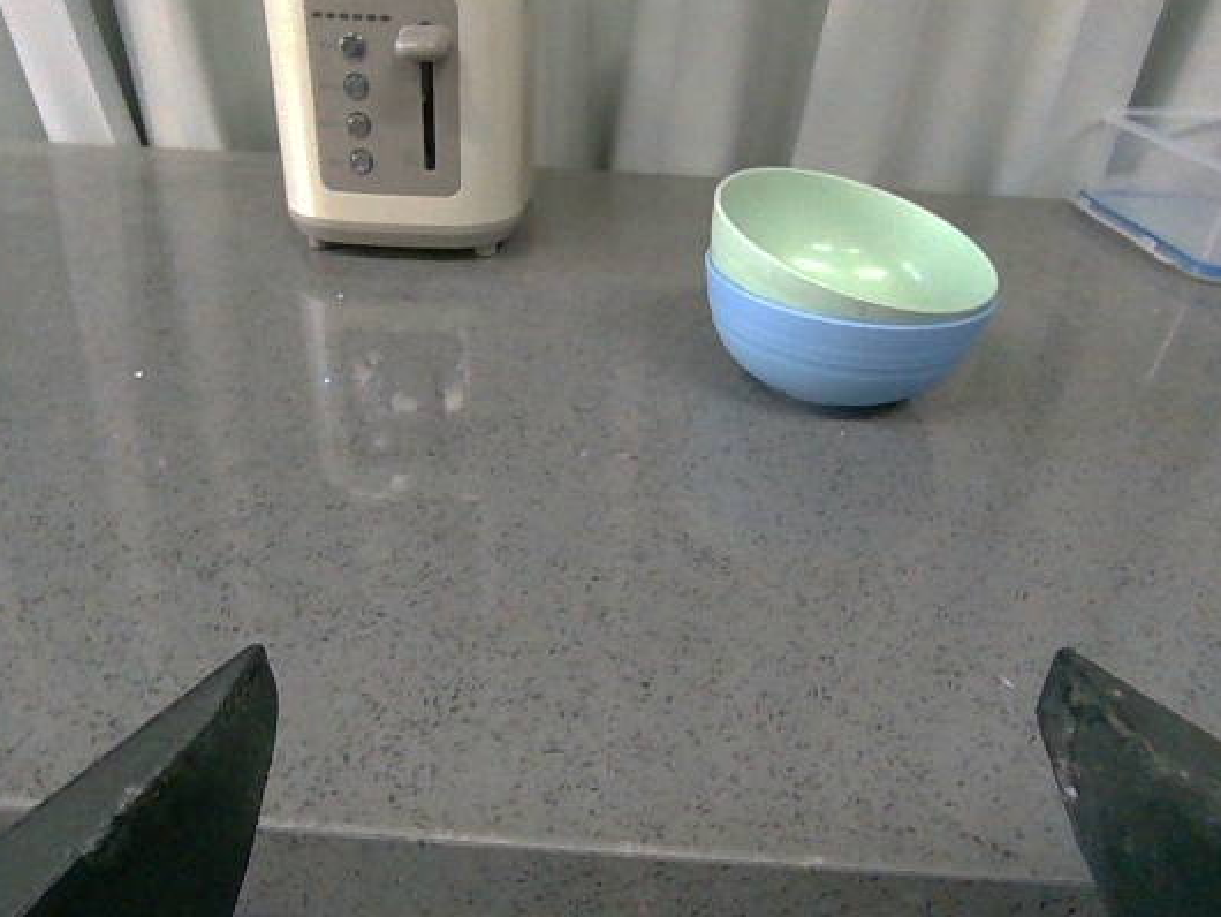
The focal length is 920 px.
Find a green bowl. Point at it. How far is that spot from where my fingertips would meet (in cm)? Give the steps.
Where the fingertips would meet: pixel (645, 682), depth ≈ 10.2 cm
Green bowl: pixel (828, 245), depth ≈ 48.2 cm
Ahead = object depth - fingertip depth = 48.2 - 10.2 = 38.0 cm
Right of the fingertips ≈ 13.0 cm
Down from the fingertips ≈ -14.9 cm
Total distance = sqrt(ahead^2 + right^2 + down^2) = sqrt(38.0^2 + 13.0^2 + (-14.9)^2) = 42.8 cm
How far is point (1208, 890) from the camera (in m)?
0.077
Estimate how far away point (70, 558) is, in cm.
31.4
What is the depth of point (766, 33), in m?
0.739
